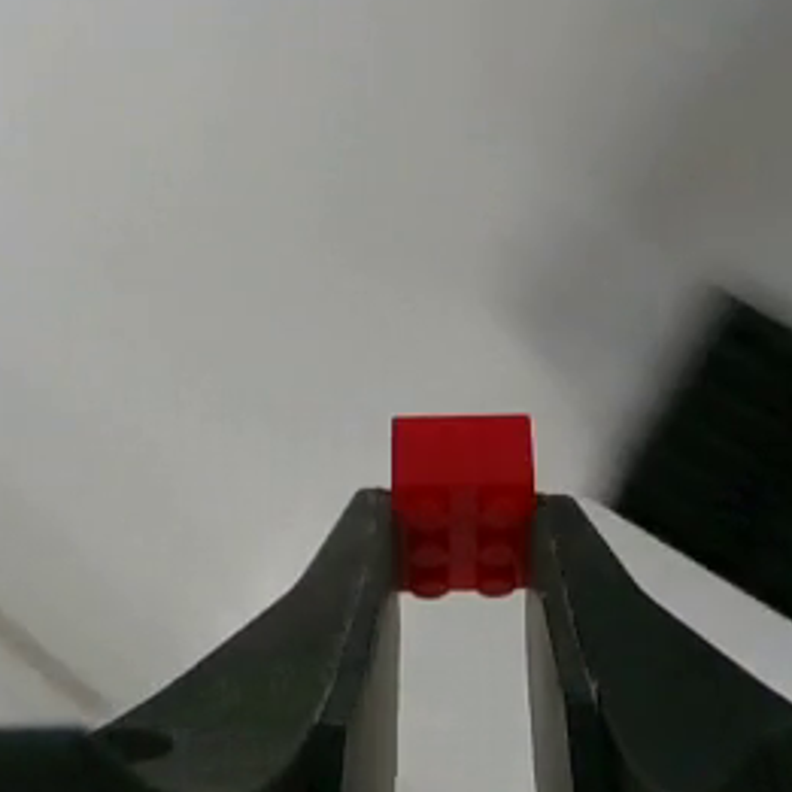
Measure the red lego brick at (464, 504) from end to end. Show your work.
True size ≈ 2.1 cm
Edges: (464, 417), (464, 593)
Size in pixels = 593 − 417 = 176 px
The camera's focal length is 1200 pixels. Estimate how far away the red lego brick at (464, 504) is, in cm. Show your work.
Depth = focal length × true size / size in pixels = 1200 × 2.1 / 176 = 14.3 cm
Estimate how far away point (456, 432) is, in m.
0.134
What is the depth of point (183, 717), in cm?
8.2
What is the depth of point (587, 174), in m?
0.165
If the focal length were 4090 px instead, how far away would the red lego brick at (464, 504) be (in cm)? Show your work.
Depth = focal length × true size / size in pixels = 4090 × 2.1 / 176 = 48.8 cm
